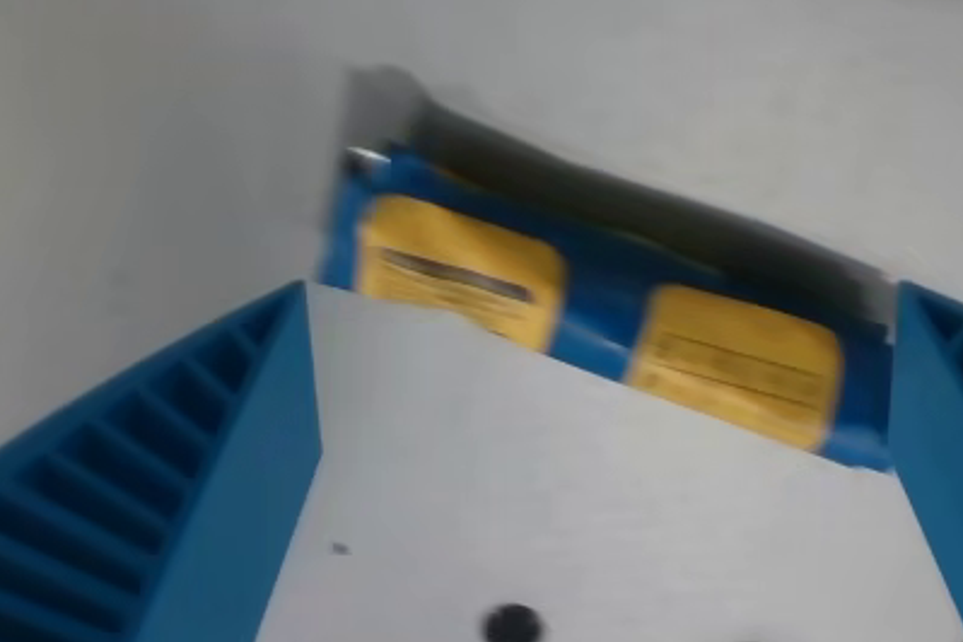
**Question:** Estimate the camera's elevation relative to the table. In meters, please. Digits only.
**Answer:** 0.341

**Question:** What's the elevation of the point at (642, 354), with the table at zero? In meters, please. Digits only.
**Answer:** 0.035

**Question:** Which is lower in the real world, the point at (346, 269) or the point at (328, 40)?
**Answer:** point at (328, 40)

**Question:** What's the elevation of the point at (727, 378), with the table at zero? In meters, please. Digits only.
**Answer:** 0.034

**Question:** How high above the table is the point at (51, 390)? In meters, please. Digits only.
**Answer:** 0.000

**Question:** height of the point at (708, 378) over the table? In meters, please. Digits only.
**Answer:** 0.035

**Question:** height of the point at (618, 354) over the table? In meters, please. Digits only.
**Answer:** 0.034

